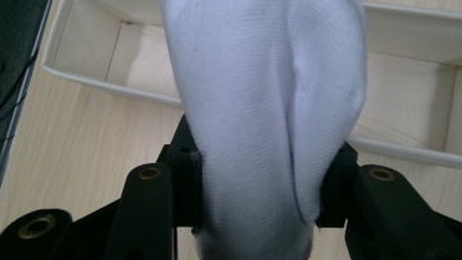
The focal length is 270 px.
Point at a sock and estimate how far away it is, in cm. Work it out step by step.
Pixel: (262, 92)
Endpoints: (186, 116), (357, 116)
Size in pixels = 357 - 186 = 171 px
Real size ~ 4.8 cm
Distance = focal length * real size / size in pixels = 270 * 4.8 / 171 = 7.6 cm
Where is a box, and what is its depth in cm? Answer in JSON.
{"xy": [88, 36], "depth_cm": 33.3}
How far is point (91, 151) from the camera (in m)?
0.369
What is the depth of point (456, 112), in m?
0.249
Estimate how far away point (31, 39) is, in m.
1.265
